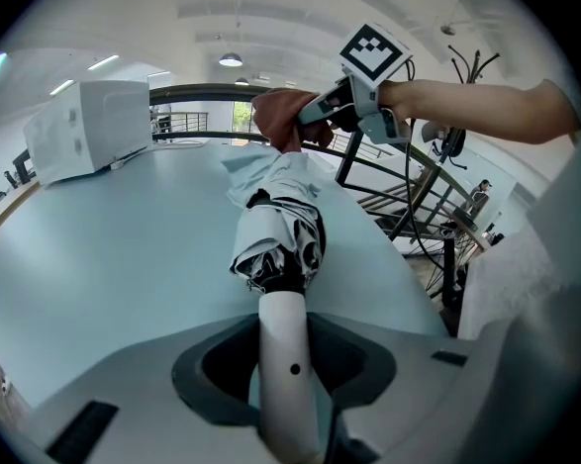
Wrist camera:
### which is nearer, pixel <219, 117> or the cloth @ <277, 118>
Reply in plain English.
the cloth @ <277, 118>

### what depth is pixel <360, 238> at
Reply in plain English.
Somewhere near 8.8 in.

### For this image, determine the depth of pixel <351, 268>. Reply in plain English.
6.7 in, roughly.

### Please give distance of the cloth @ <277, 118> from pixel <314, 136>. Reply in plain English.
Just about 2.9 in.

### What's the spatial distance between pixel <242, 290> and pixel <219, 117>? Reply in plain English.
Just about 271.4 in.

### Quick one: depth of pixel <242, 290>? Reply in plain English.
Its depth is about 4.7 in.

### How far is pixel <314, 136> from where the picture was taken? Reply in plain English.
Roughly 9.9 in from the viewpoint.

### Check whether the distance from the camera to pixel <152, 181> is below 5 in.
no

